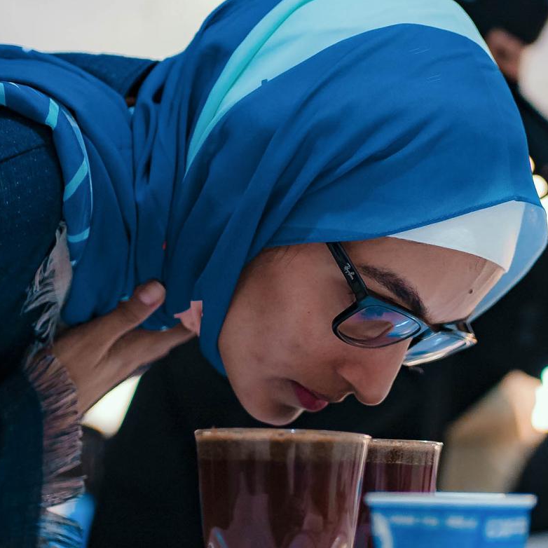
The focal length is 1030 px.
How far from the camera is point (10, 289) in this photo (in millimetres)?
879

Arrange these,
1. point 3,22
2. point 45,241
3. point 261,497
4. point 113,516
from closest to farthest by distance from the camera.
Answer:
1. point 261,497
2. point 45,241
3. point 113,516
4. point 3,22

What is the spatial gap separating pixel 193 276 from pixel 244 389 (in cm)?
13

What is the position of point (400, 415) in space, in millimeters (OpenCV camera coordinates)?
(226, 254, 1881)

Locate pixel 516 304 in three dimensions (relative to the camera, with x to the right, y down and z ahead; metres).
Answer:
(0.50, 0.06, 2.14)

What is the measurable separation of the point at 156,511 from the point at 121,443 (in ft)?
0.39

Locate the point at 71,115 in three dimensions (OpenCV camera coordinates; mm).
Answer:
(-187, -145, 936)

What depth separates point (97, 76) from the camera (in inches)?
43.4

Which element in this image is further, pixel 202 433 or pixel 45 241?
pixel 45 241

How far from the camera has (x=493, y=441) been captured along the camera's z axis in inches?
89.8

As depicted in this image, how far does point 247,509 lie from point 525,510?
147 mm

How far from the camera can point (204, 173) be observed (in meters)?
1.01

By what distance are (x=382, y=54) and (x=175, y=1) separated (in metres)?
1.56

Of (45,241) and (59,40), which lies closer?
(45,241)

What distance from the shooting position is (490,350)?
6.93 feet

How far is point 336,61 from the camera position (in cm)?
97

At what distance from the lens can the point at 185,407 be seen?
1.63 meters

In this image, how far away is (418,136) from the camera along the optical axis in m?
0.94

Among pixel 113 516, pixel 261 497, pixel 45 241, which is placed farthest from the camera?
pixel 113 516

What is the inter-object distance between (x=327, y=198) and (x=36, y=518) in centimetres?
38

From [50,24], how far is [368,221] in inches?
52.3

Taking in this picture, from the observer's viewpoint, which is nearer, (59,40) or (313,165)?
(313,165)

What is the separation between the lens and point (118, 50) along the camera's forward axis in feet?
7.42
